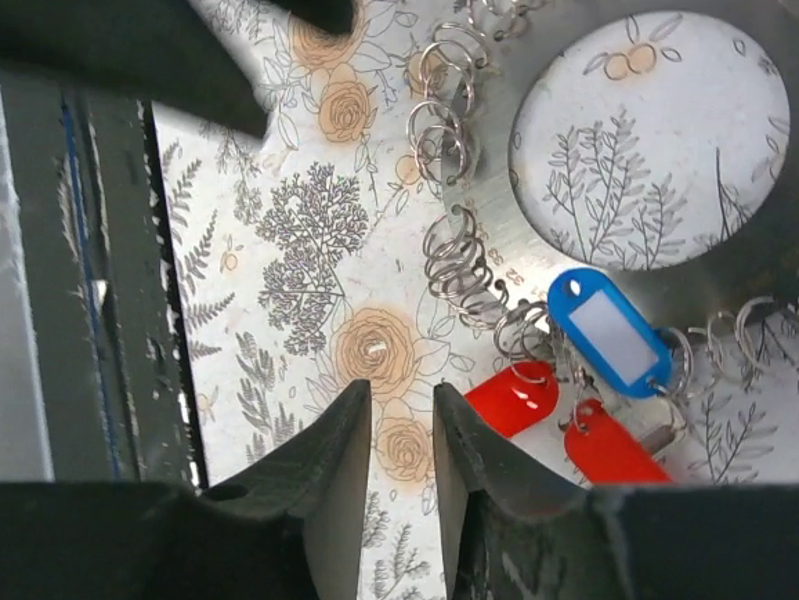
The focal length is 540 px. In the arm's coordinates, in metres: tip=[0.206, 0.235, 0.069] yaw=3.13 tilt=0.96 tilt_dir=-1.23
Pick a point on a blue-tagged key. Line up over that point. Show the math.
Blue-tagged key: pixel (611, 335)
Where the gripper would land: (478, 377)
Error right in the picture ~ 0.049 m
Error up in the picture ~ 0.017 m
Picture right, in the arm's axes = (cos(yaw), sin(yaw)) = (cos(3.13), sin(3.13)) = (-1.000, 0.012)
Picture up, in the arm's axes = (-sin(yaw), cos(yaw)) = (-0.012, -1.000)
Move = error right * picture right + error up * picture up = 0.049 * (-1.000, 0.012) + 0.017 * (-0.012, -1.000) = (-0.049, -0.016) m
New position = tip + move = (0.206, 0.235) + (-0.049, -0.016) = (0.157, 0.219) m
Distance to move = sqrt((-0.049)**2 + (-0.016)**2) = 0.052 m
Lined up already (within 0.02 m)? 0.052 >= 0.02, so no
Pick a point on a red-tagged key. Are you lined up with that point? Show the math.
Red-tagged key: pixel (510, 401)
Where the gripper would land: (478, 377)
Error right in the picture ~ 0.014 m
Error up in the picture ~ -0.008 m
Picture right, in the arm's axes = (cos(yaw), sin(yaw)) = (cos(3.13), sin(3.13)) = (-1.000, 0.012)
Picture up, in the arm's axes = (-sin(yaw), cos(yaw)) = (-0.012, -1.000)
Move = error right * picture right + error up * picture up = 0.014 * (-1.000, 0.012) + (-0.008) * (-0.012, -1.000) = (-0.014, 0.008) m
New position = tip + move = (0.206, 0.235) + (-0.014, 0.008) = (0.192, 0.243) m
Distance to move = sqrt((-0.014)**2 + 0.008**2) = 0.016 m
Lined up (within 0.02 m)? 0.016 < 0.02, so yes
